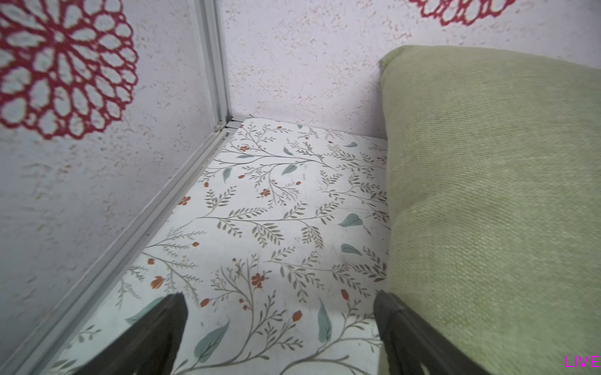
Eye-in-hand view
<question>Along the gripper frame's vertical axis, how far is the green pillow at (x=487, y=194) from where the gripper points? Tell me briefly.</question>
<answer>I'd say 2.6 cm up.</answer>
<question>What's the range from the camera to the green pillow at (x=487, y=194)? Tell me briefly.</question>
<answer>That's 12.8 cm.</answer>
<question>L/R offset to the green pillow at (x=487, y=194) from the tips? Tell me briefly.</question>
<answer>About 12.3 cm to the right.</answer>
